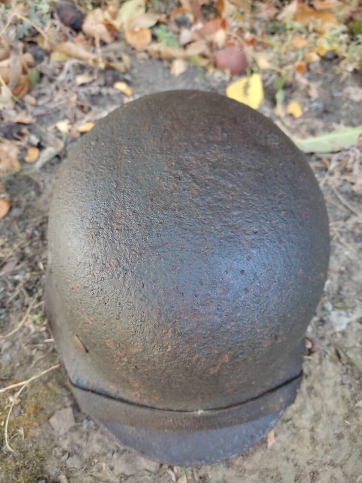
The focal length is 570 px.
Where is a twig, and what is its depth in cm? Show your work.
Position in the image: (15, 398)
Edge pixels: (5, 446), (58, 363)
Size in pixels = sqrt((58 - 5)^2 + (446 - 363)^2) = 98 px
Actual size ≈ 8.9 cm
Distance from the camera = focal length * actual size / size in pixels = 570 * 8.9 / 98 = 51.8 cm
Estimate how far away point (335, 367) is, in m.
0.566
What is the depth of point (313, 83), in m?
0.717
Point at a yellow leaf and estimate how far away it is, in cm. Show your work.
Position in the image: (247, 91)
Edge pixels: (226, 90), (263, 91)
Size in pixels = sqrt((263 - 226)^2 + (91 - 90)^2) = 37 px
Actual size ≈ 4.4 cm
Distance from the camera = focal length * actual size / size in pixels = 570 * 4.4 / 37 = 67.8 cm
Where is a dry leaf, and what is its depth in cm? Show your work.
Position in the image: (76, 51)
Edge pixels: (57, 44), (95, 58)
Size in pixels = sqrt((95 - 57)^2 + (58 - 44)^2) = 40 px
Actual size ≈ 4.8 cm
Distance from the camera = focal length * actual size / size in pixels = 570 * 4.8 / 40 = 68.4 cm
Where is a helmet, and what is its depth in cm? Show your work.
Position in the image: (184, 273)
Edge pixels: (181, 464), (190, 90)
Size in pixels = sqrt((190 - 181)^2 + (464 - 90)^2) = 374 px
Actual size ≈ 27.8 cm
Distance from the camera = focal length * actual size / size in pixels = 570 * 27.8 / 374 = 42.4 cm
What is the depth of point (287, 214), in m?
0.424
